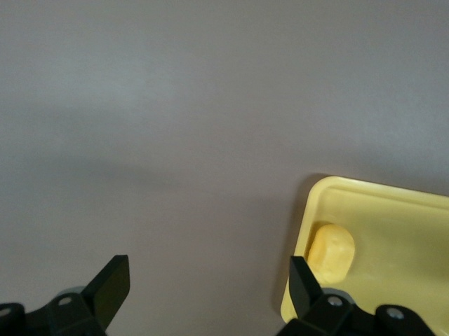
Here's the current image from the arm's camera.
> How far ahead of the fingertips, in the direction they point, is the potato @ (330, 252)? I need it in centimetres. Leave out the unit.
22.2
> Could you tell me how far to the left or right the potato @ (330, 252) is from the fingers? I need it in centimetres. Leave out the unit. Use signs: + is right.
+16.0
